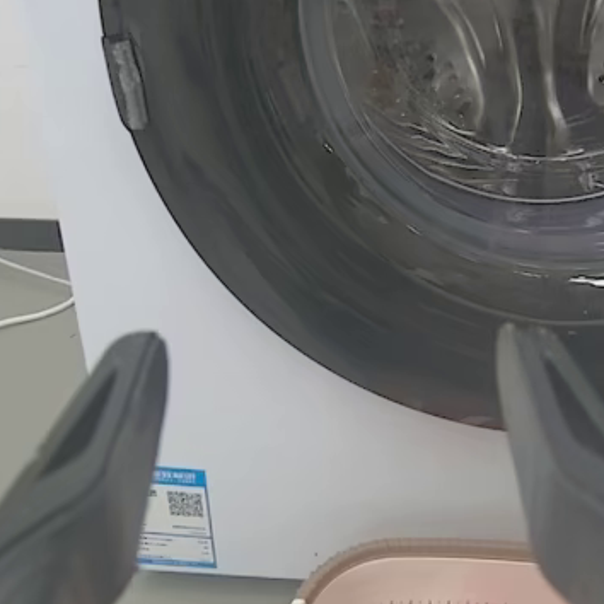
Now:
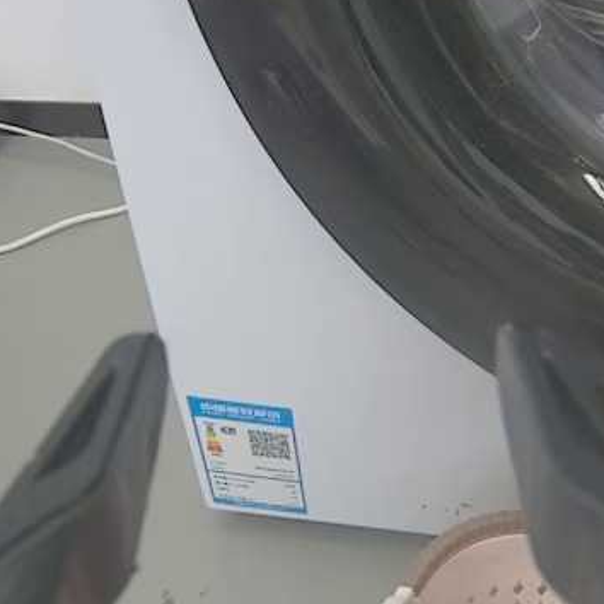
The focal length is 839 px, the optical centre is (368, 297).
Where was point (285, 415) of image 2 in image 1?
[200, 476]
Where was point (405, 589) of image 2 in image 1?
[299, 601]
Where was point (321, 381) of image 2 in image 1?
[237, 442]
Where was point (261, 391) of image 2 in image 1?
[181, 456]
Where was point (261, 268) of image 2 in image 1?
[184, 353]
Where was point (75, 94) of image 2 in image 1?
out of view
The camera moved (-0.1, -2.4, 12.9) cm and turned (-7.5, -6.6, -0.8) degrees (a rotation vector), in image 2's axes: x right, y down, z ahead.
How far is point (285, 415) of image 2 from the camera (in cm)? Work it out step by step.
Match in image 1: (200, 476)
Lens distortion: small
With the camera's turn undone = (200, 476) rotated by (7.5, 6.6, 0.8) degrees = (299, 360)
Disparity in y = 360 - 415 = -55 px
Pixels from centre = 360 - 297 = 63 px
Depth = (focal length * move down - pixels from centre * move ahead) / disparity = (839 * (-2.4) - 63 * 12.9) / (-55) = (-2013.6 - 812.7) / (-55) = -2826.3 / (-55) = 51.4 cm
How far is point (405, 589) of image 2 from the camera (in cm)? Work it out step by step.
Match in image 1: (299, 601)
Lens distortion: small
With the camera's turn undone = (299, 601) rotated by (7.5, 6.6, 0.8) degrees = (393, 481)
Disparity in y = 481 - 589 = -108 px
Pixels from centre = 481 - 297 = 184 px
Depth = (focal length * move down - pixels from centre * move ahead) / disparity = (839 * (-2.4) - 184 * 12.9) / (-108) = (-2013.6 - 2373.6) / (-108) = -4387.2 / (-108) = 40.6 cm
